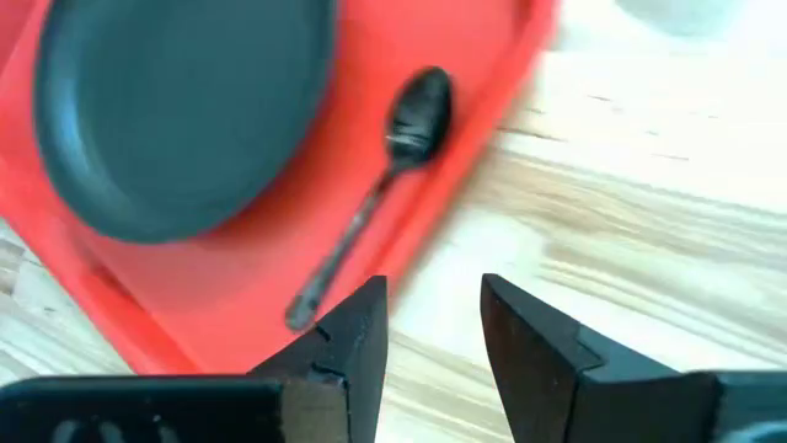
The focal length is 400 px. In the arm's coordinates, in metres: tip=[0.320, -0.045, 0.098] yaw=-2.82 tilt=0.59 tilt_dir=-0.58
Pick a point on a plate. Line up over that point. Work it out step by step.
Plate: at (172, 111)
Spot straight below the gripper: (503, 274)
Offset right in the picture: about -0.223 m
Offset up in the picture: about 0.112 m
Picture right, in the arm's axes = (cos(yaw), sin(yaw)) = (cos(-2.82), sin(-2.82)) = (-0.949, -0.316)
Picture up, in the arm's axes = (-sin(yaw), cos(yaw)) = (0.316, -0.949)
Move = offset right * picture right + offset up * picture up = -0.223 * (-0.949, -0.316) + 0.112 * (0.316, -0.949) = (0.247, -0.036) m
Goal = tip + move = (0.320, -0.045) + (0.247, -0.036) = (0.567, -0.081) m
Distance to move = sqrt(0.247^2 + (-0.036)^2) = 0.250 m
Lined up before the move (within 0.02 m)? 0.250 >= 0.02, so no
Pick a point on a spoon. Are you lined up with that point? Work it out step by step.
Spoon: at (374, 196)
Spot straight below the gripper: (503, 274)
Offset right in the picture: about -0.071 m
Offset up in the picture: about 0.045 m
Picture right, in the arm's axes = (cos(yaw), sin(yaw)) = (cos(-2.82), sin(-2.82)) = (-0.949, -0.316)
Picture up, in the arm's axes = (-sin(yaw), cos(yaw)) = (0.316, -0.949)
Move = offset right * picture right + offset up * picture up = -0.071 * (-0.949, -0.316) + 0.045 * (0.316, -0.949) = (0.082, -0.020) m
Goal = tip + move = (0.320, -0.045) + (0.082, -0.020) = (0.402, -0.065) m
Distance to move = sqrt(0.082^2 + (-0.020)^2) = 0.084 m
Lined up (within 0.02 m)? 0.084 >= 0.02, so no
